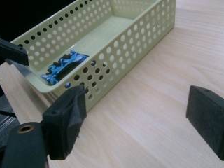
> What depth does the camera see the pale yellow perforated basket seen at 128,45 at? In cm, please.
23.7 cm
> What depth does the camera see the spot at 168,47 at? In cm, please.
28.3 cm
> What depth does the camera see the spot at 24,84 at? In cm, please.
34.9 cm
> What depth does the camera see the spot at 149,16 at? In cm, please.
24.2 cm
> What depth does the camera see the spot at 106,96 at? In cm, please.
25.4 cm
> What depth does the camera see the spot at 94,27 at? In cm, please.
41.1 cm
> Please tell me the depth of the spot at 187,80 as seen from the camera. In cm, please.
22.6 cm
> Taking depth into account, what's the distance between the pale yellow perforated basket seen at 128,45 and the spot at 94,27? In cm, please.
21.0 cm
